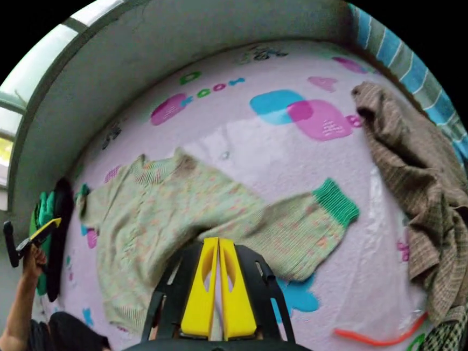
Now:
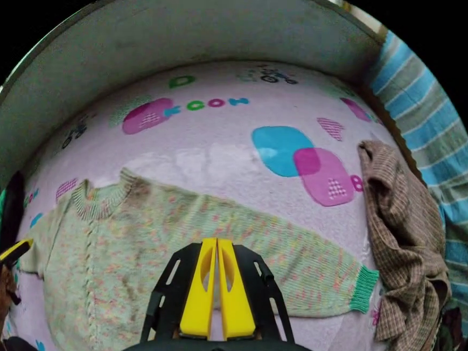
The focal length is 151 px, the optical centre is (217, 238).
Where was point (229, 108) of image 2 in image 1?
[229, 88]
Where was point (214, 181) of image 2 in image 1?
[225, 140]
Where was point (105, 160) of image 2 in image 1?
[142, 148]
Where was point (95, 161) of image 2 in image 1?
[134, 150]
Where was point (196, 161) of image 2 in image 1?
[210, 130]
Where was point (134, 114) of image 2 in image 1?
[158, 110]
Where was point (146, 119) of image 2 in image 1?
[168, 113]
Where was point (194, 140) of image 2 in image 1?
[207, 117]
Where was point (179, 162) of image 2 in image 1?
[198, 134]
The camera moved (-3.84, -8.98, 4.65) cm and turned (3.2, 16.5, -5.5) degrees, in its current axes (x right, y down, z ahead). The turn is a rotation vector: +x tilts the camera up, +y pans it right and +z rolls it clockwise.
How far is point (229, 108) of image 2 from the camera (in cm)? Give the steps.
Match in image 1: (229, 88)
Lens distortion: too large to triangulate
Depth by eye ≈ 24.2 cm
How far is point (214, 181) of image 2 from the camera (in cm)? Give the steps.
Match in image 1: (225, 140)
Lens distortion: too large to triangulate
Depth by eye ≈ 21.1 cm
